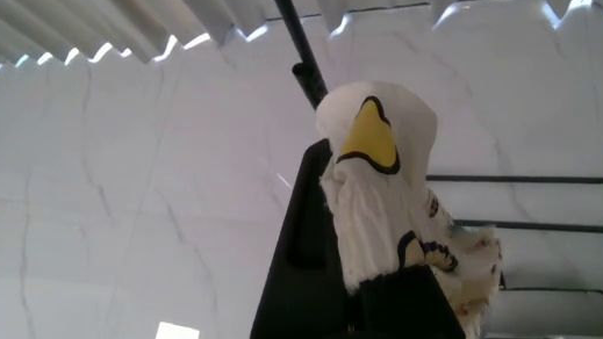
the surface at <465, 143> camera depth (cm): 120.8
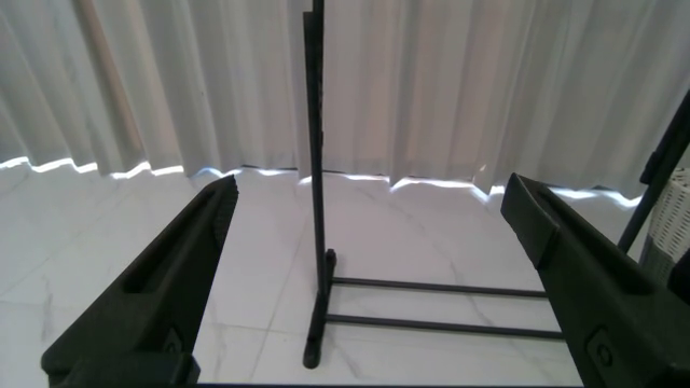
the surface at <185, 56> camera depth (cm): 139.5
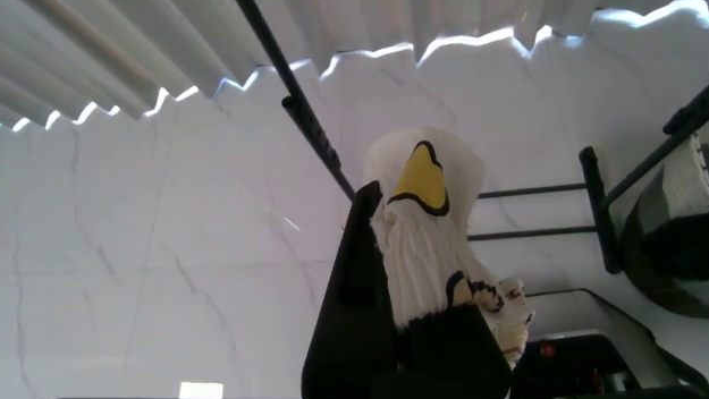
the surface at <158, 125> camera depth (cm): 163.5
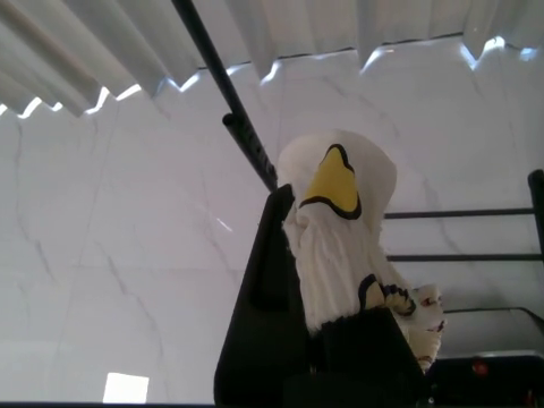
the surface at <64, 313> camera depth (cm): 134.5
